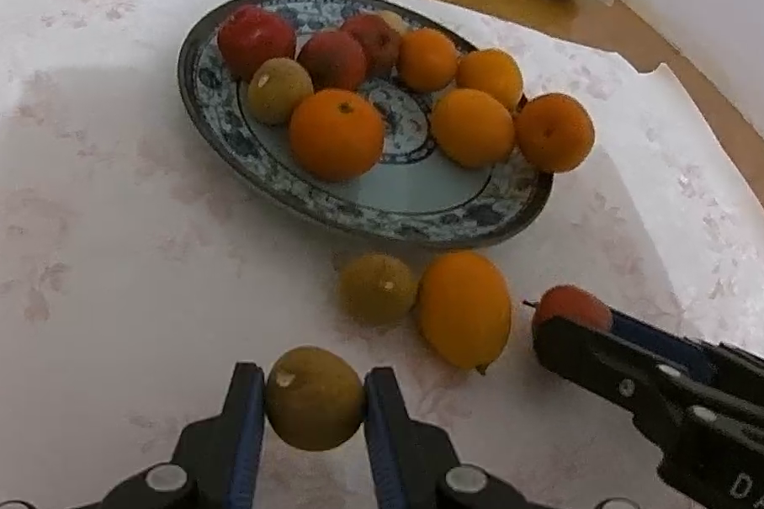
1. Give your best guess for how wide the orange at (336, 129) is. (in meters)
roughly 0.035 m
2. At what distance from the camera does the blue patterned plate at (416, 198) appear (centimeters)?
roughly 20.3 cm
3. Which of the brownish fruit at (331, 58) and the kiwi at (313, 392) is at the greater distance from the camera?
the brownish fruit
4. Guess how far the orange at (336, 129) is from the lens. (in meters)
roughly 0.179 m
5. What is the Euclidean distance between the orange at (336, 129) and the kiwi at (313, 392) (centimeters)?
roughly 10.0 cm
